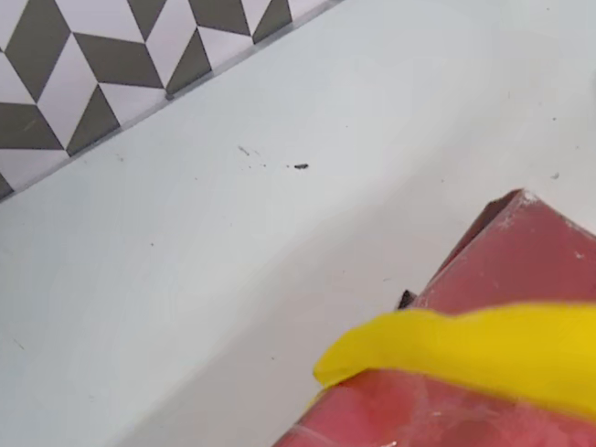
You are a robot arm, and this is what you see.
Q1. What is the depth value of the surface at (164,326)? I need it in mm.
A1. 236 millimetres.

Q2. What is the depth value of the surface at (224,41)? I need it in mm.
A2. 337 millimetres.

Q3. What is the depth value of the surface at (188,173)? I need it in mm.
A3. 284 millimetres.

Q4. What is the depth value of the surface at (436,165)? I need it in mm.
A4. 268 millimetres.

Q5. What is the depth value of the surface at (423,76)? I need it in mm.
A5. 304 millimetres.

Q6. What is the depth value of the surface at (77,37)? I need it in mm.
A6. 298 millimetres.

